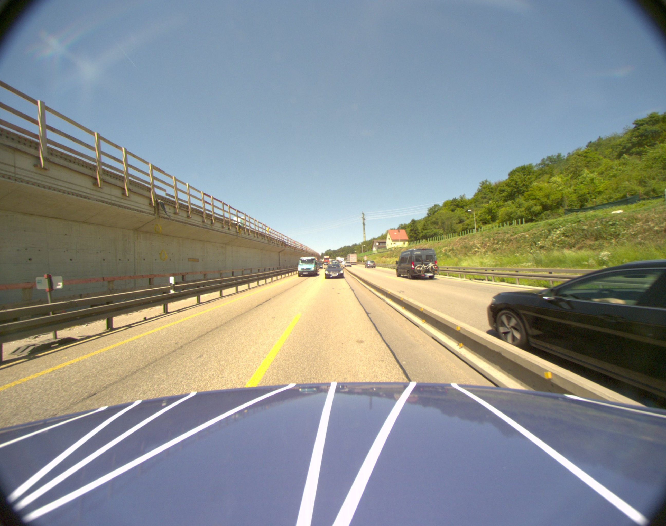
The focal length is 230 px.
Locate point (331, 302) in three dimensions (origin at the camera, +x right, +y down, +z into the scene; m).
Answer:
(-0.13, 1.53, 9.85)

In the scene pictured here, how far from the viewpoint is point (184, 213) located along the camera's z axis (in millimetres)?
13492

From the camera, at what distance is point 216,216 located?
55.7 feet

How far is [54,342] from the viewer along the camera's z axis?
5.60m

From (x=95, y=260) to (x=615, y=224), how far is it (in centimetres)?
3742

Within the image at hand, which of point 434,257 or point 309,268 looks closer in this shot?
point 434,257

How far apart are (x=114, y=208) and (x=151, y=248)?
360 centimetres

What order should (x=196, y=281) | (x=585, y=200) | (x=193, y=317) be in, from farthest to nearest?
(x=585, y=200) → (x=196, y=281) → (x=193, y=317)

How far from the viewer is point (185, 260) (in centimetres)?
1513

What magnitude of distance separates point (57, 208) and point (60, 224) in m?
1.07

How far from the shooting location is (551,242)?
25377mm

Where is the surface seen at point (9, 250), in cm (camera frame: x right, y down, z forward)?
(-970, -46, 698)

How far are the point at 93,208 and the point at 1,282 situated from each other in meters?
3.23

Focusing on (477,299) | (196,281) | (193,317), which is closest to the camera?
(193,317)

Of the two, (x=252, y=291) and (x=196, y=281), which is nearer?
(x=196, y=281)

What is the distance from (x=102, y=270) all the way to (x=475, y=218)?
6930 cm

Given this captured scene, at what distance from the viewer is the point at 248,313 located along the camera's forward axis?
26.4ft

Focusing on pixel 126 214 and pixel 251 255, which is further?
pixel 251 255

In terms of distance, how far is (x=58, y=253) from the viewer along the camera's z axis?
8215 mm

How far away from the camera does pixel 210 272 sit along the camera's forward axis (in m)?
15.2

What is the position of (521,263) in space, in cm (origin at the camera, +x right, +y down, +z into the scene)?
(1977, -27, 2466)

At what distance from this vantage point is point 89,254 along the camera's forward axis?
364 inches

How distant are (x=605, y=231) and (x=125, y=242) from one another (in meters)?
36.3
